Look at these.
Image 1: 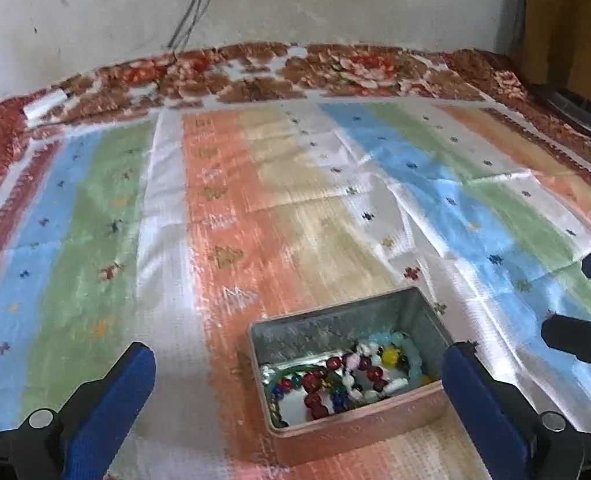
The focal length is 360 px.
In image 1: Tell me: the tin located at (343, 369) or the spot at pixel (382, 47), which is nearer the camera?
tin located at (343, 369)
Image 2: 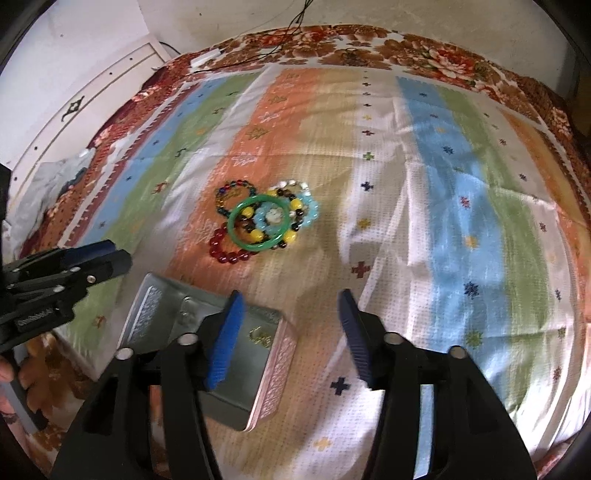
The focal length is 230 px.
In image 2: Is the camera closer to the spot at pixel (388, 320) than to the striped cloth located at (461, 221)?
Yes.
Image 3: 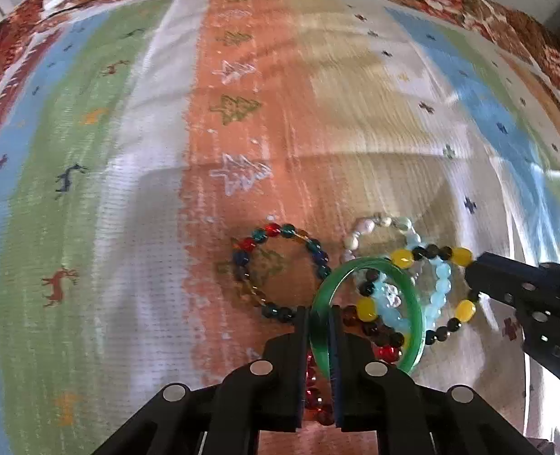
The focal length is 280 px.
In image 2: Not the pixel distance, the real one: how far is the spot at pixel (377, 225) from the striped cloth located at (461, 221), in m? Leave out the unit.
0.116
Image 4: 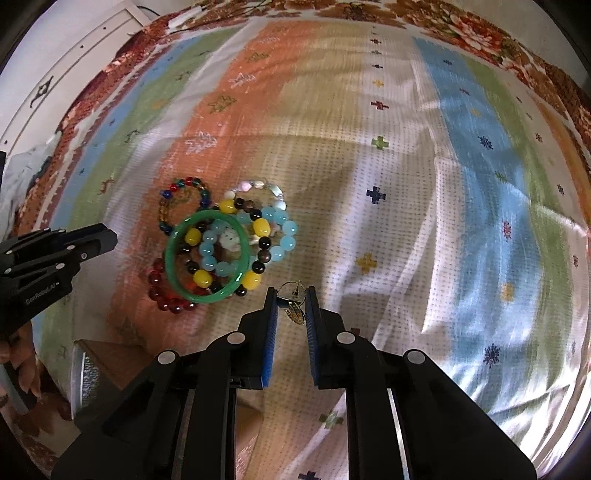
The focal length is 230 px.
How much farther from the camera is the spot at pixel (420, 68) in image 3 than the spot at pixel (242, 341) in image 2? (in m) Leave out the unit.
0.089
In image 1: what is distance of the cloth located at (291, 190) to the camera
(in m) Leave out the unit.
0.504
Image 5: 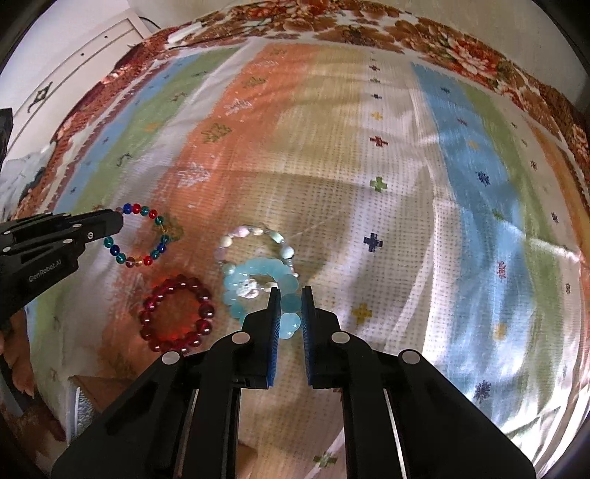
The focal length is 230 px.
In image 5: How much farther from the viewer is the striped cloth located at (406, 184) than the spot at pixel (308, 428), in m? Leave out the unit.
0.072
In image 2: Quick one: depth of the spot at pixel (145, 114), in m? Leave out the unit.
0.553
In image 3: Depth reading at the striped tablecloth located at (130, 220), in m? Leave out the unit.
0.170
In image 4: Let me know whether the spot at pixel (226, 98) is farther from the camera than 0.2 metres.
Yes.
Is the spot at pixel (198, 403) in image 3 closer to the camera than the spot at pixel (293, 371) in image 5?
Yes.
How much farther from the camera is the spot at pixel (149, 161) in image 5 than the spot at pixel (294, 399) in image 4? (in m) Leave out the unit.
0.107
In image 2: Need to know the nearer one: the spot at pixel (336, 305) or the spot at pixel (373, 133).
spot at pixel (336, 305)
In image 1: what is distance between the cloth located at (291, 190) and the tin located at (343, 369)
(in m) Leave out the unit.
0.295
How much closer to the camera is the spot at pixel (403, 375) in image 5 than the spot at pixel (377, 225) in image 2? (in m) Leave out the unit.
0.190
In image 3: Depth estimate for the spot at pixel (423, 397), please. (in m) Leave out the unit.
0.060
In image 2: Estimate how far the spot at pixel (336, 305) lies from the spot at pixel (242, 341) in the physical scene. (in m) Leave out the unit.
0.097
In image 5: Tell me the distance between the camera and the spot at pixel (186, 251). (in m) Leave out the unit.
0.187
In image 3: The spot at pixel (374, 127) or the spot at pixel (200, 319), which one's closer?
spot at pixel (200, 319)
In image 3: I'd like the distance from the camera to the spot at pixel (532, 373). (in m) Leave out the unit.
0.134
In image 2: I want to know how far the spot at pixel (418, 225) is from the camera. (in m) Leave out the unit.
0.236
